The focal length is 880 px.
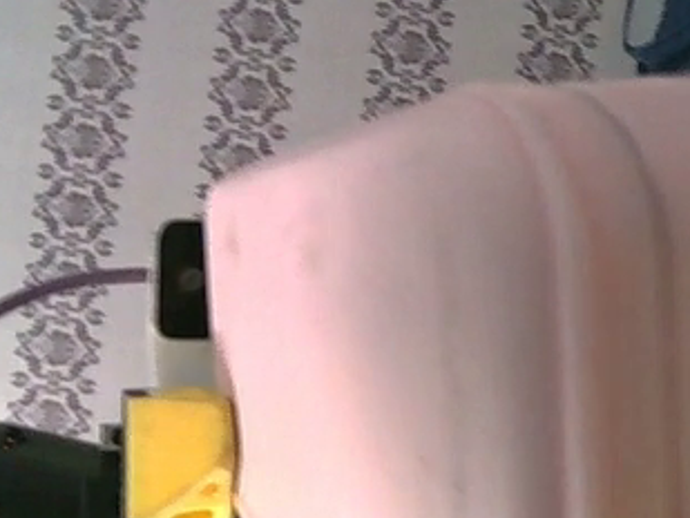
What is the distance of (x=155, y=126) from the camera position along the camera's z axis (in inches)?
29.88

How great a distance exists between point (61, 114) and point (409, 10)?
31.7cm

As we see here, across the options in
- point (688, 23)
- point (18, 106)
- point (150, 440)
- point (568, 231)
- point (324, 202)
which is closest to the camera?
point (568, 231)

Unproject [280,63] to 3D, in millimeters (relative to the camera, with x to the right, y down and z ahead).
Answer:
(-56, -171, 766)

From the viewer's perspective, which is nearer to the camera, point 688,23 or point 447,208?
point 447,208

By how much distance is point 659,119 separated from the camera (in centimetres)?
6.3

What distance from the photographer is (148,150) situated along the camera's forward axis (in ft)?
2.490

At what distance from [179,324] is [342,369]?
0.216 m

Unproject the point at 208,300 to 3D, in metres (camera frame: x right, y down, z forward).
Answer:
(-0.045, 0.014, 0.296)

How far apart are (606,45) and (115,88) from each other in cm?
43.8

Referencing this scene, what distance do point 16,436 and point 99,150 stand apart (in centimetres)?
44.9

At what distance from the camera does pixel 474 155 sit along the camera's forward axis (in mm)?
66

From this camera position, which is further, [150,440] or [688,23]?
[688,23]

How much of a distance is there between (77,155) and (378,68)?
27.2 cm

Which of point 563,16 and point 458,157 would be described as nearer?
point 458,157

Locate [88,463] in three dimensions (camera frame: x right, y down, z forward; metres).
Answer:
(-0.099, 0.079, 0.343)

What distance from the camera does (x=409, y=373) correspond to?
0.073 m

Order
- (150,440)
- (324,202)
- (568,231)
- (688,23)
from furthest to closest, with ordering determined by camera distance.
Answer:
1. (688,23)
2. (150,440)
3. (324,202)
4. (568,231)

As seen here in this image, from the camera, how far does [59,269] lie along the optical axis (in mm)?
755

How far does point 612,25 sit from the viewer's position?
78.5cm

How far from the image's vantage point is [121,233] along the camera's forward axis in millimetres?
759

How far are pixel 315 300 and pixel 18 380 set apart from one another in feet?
2.322

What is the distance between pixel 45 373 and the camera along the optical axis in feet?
2.464
